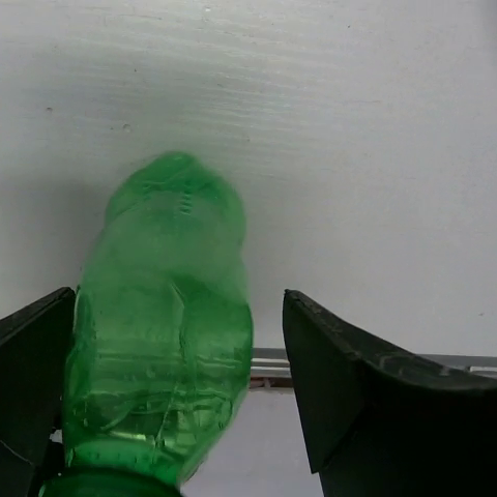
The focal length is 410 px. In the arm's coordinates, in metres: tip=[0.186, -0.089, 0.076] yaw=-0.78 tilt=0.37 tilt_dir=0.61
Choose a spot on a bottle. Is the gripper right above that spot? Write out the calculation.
Bottle: at (157, 364)
Going straight down, the gripper lands at: (174, 218)
Error right in the image ≈ -0.007 m
Error up in the image ≈ 0.009 m (measured in the arm's xy plane; from this camera angle, the point appears below the landing spot)
Image right, in the arm's axes = (cos(yaw), sin(yaw)) = (cos(-0.78), sin(-0.78)) = (0.711, -0.703)
Image up, in the arm's axes = (-sin(yaw), cos(yaw)) = (0.703, 0.711)
Move = error right × image right + error up × image up = -0.007 × (0.711, -0.703) + 0.009 × (0.703, 0.711) = (0.001, 0.011) m
Target = tip + move = (0.186, -0.089) + (0.001, 0.011) = (0.187, -0.078) m
Distance to move = √(0.001² + 0.011²) = 0.011 m
Lined up (within 0.02 m)? 0.011 < 0.02, so yes
